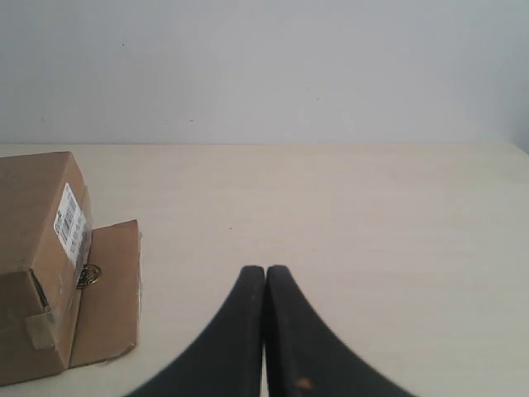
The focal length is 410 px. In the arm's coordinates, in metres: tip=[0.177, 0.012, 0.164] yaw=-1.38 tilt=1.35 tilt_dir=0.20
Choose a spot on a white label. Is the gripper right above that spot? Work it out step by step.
White label: pixel (69, 222)
Going straight down, the gripper lands: below the picture
Error right in the picture: about -0.167 m
Error up in the picture: about 0.196 m
Picture right, in the arm's axes = (cos(yaw), sin(yaw)) = (cos(-1.38), sin(-1.38)) = (0.190, -0.982)
Picture up, in the arm's axes = (-sin(yaw), cos(yaw)) = (0.982, 0.190)
Move = error right * picture right + error up * picture up = -0.167 * (0.190, -0.982) + 0.196 * (0.982, 0.190) = (0.161, 0.201) m
Target = tip + move = (0.177, 0.012) + (0.161, 0.201) = (0.338, 0.213) m
Length of the move = sqrt(0.161^2 + 0.201^2) = 0.258 m
Lined up (within 0.02 m)? 0.258 >= 0.02, so no
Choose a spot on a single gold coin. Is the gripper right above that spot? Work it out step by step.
Single gold coin: pixel (88, 275)
Going straight down, the gripper lands: below the picture
Error right in the picture: about -0.170 m
Error up in the picture: about 0.202 m
Picture right, in the arm's axes = (cos(yaw), sin(yaw)) = (cos(-1.38), sin(-1.38)) = (0.190, -0.982)
Picture up, in the arm's axes = (-sin(yaw), cos(yaw)) = (0.982, 0.190)
Move = error right * picture right + error up * picture up = -0.170 * (0.190, -0.982) + 0.202 * (0.982, 0.190) = (0.166, 0.205) m
Target = tip + move = (0.177, 0.012) + (0.166, 0.205) = (0.343, 0.217) m
Length of the move = sqrt(0.166^2 + 0.205^2) = 0.264 m
Lined up (within 0.02 m)? 0.264 >= 0.02, so no
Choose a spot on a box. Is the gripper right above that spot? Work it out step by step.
Box: pixel (32, 247)
Going straight down, the gripper lands: below the picture
Error right in the picture: about -0.157 m
Error up in the picture: about 0.129 m
Picture right, in the arm's axes = (cos(yaw), sin(yaw)) = (cos(-1.38), sin(-1.38)) = (0.190, -0.982)
Picture up, in the arm's axes = (-sin(yaw), cos(yaw)) = (0.982, 0.190)
Move = error right * picture right + error up * picture up = -0.157 * (0.190, -0.982) + 0.129 * (0.982, 0.190) = (0.097, 0.179) m
Target = tip + move = (0.177, 0.012) + (0.097, 0.179) = (0.274, 0.191) m
Length of the move = sqrt(0.097^2 + 0.179^2) = 0.204 m
Lined up (within 0.02 m)? 0.204 >= 0.02, so no
